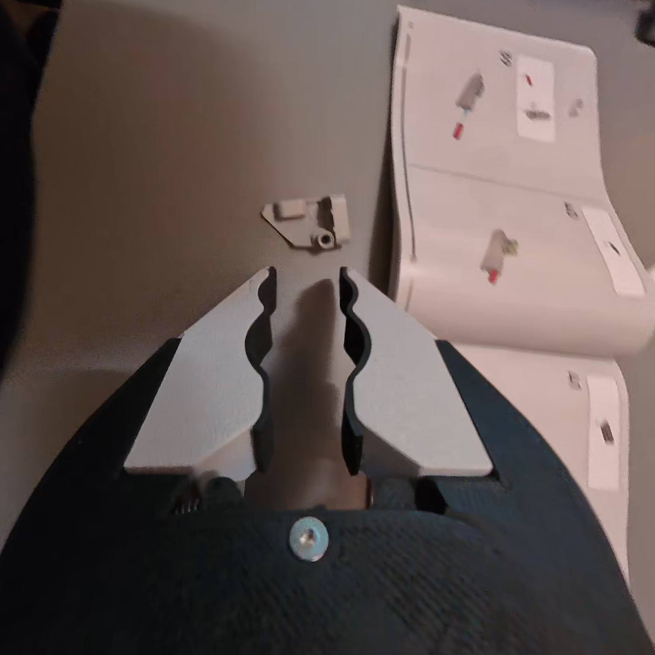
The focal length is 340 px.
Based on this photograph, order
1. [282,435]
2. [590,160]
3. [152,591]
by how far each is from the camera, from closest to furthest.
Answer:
[152,591] → [282,435] → [590,160]

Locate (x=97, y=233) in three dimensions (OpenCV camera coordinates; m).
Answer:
(-0.106, -0.043, 0.147)

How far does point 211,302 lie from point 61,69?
137mm

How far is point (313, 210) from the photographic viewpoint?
166 mm

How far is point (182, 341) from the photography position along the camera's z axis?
90 millimetres

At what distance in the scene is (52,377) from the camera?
0.139 metres

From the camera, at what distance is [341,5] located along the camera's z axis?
0.589ft

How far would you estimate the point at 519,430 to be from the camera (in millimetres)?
74

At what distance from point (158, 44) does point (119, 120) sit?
0.154 feet

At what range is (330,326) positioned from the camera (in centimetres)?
16.4

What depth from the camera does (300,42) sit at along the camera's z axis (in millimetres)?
173

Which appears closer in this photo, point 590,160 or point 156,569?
point 156,569

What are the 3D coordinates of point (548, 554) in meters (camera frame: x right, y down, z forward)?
(0.033, 0.034, 0.057)

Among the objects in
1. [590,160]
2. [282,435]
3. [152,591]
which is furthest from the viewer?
[590,160]

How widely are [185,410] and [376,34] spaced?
0.728 ft

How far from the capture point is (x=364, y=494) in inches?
6.29

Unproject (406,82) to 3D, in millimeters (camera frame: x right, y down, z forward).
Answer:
(43, -136, 181)

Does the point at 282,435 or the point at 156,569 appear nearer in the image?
the point at 156,569

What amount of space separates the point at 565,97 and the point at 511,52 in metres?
0.042

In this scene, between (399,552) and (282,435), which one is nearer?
(399,552)

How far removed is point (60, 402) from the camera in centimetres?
13.9

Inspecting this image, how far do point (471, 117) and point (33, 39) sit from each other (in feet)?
0.771

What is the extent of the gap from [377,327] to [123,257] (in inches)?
4.83
